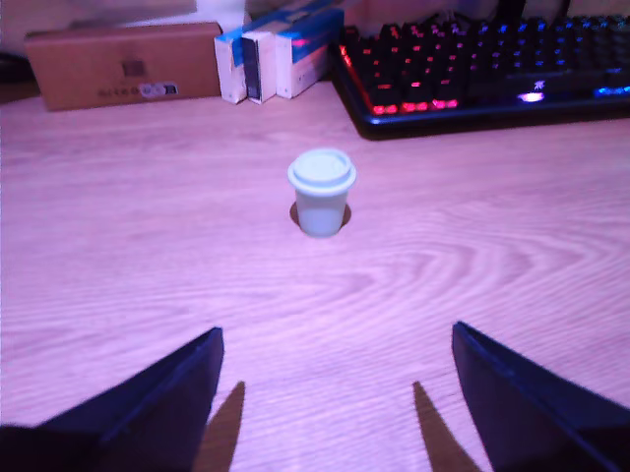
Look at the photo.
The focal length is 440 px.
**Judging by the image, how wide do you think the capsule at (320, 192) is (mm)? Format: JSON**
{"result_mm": 31}

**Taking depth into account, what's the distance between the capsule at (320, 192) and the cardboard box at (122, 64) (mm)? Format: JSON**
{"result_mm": 229}

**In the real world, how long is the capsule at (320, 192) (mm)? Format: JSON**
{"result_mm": 48}

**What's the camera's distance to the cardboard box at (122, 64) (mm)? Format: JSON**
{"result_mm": 351}

